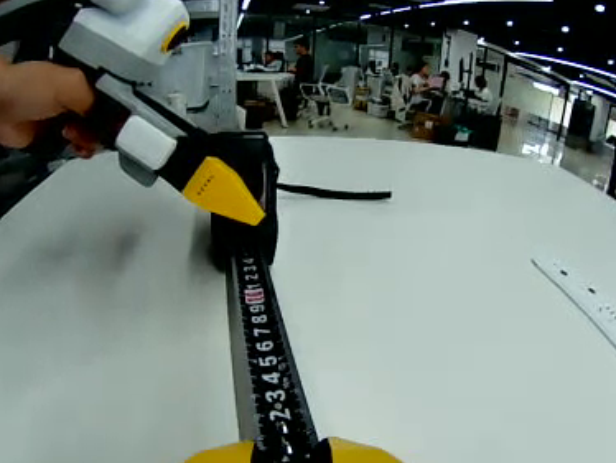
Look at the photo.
Work out how far the spot at pixel column 473, row 414 is from the camera's viewpoint.
Answer: Depth: 14.0 cm.
How far away from the viewer does the spot at pixel column 442, row 397 sit?
Answer: 14.9 cm.
whether the spot at pixel column 392, row 150 is farther from the viewer than the spot at pixel column 130, row 150
Answer: yes
Would the spot at pixel column 162, row 124 be more than 10 cm from the camera in this shot?
Answer: yes
Depth to the spot at pixel column 242, row 28, please.
Answer: That's 543.6 cm.
